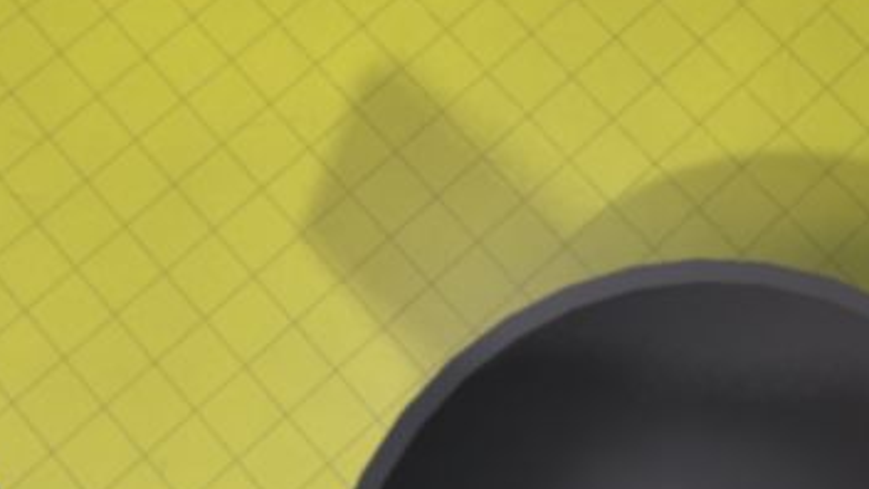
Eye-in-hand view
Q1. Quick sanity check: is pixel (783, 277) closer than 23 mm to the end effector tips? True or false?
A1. False.

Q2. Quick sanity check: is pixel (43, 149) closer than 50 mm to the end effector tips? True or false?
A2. False.

